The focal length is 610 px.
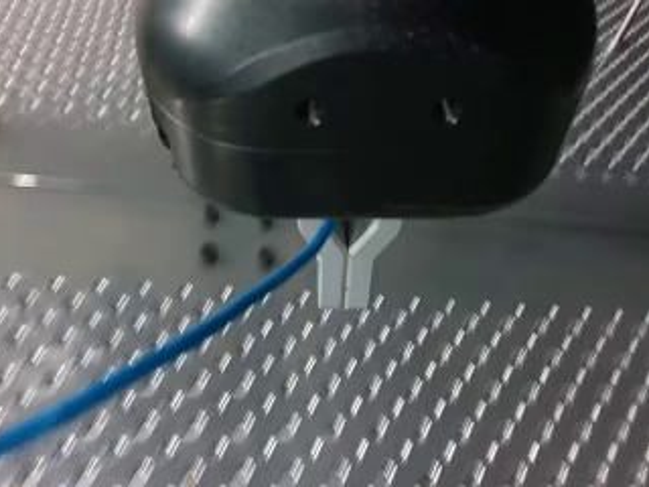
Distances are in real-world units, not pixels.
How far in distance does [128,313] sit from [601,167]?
34.7 centimetres

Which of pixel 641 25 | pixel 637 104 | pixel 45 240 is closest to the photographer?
pixel 45 240

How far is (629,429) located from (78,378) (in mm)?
256

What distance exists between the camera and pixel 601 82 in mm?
547

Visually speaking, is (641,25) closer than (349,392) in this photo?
No

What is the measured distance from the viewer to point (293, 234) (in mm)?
345

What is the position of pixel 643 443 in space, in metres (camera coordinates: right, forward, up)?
(0.151, 0.296, -0.094)

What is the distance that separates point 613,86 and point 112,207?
1.432 ft

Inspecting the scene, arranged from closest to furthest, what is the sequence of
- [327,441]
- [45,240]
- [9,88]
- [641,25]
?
[327,441] → [45,240] → [9,88] → [641,25]

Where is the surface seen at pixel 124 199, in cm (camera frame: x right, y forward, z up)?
(-11.0, 33.8, 2.4)

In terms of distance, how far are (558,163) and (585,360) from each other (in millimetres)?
172

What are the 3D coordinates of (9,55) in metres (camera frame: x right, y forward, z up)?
(-0.210, 0.409, 0.125)

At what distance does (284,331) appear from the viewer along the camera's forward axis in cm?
29.7

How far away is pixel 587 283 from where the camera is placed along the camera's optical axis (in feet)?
1.20

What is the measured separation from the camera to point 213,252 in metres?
0.32

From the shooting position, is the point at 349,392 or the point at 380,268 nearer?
the point at 349,392

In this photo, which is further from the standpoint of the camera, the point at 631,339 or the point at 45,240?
the point at 631,339

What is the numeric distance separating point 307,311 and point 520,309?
4.69 inches

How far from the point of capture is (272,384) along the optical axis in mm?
276

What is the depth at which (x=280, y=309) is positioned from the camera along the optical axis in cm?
30.6

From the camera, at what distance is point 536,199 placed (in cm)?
41.2

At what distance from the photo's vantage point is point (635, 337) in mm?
342

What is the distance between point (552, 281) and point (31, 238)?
285 millimetres
